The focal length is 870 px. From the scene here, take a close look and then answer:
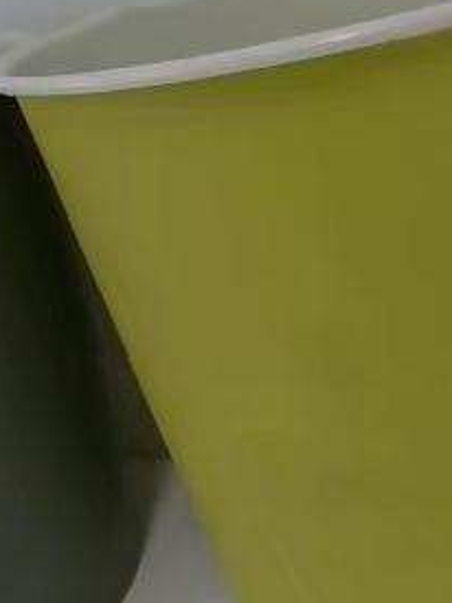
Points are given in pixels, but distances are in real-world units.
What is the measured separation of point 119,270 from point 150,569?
207 mm

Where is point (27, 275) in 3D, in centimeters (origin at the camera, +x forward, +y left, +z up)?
(30.1, 6.9, 0.9)

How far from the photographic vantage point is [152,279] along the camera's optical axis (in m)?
0.220

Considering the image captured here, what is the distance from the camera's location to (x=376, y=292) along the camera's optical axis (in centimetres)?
19.8

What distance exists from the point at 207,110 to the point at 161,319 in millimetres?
67

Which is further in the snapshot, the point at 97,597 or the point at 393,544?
the point at 97,597

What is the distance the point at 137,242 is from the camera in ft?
0.705

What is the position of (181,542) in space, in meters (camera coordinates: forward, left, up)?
(0.402, 0.021, -0.114)

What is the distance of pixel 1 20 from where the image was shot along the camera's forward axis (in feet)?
1.282

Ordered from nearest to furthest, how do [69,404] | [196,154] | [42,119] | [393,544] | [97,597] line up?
[196,154], [42,119], [393,544], [69,404], [97,597]

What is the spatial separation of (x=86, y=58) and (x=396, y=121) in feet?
0.541

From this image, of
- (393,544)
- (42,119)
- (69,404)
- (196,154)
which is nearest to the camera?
(196,154)

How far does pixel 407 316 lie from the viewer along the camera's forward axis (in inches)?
7.93

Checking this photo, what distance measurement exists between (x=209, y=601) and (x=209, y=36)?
0.232 meters

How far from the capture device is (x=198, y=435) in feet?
0.821

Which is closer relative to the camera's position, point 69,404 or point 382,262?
point 382,262

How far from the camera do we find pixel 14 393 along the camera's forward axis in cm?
30.1

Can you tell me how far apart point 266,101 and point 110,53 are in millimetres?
161

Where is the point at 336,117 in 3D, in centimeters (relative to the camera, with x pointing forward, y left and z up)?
(17.5, -2.2, 3.6)

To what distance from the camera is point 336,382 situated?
0.214 m

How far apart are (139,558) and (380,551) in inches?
7.11

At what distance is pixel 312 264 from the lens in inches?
7.71

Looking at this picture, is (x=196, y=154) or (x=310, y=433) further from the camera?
(x=310, y=433)
